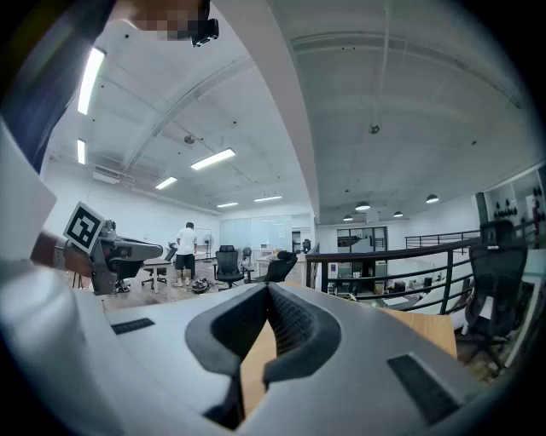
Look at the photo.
(1) If you measured from the camera, how much farther would the spot at pixel x=206, y=145 be than the spot at pixel x=264, y=261?
Solution: 38 cm
(2) How far does the camera sit from the spot at pixel x=185, y=124?
Solution: 214 cm
(3) How far is the spot at pixel x=185, y=124 located from the spot at pixel x=209, y=175?
Solution: 233 cm
(4) is the spot at pixel x=209, y=175 further away than 230 cm from cam
(Y/N)
Solution: Y
(5) How far from the camera would you say the spot at pixel x=374, y=157 is?
Solution: 300 cm
(6) What's the distance between the spot at pixel x=264, y=261 and the spot at pixel x=203, y=290?
Solution: 167 cm
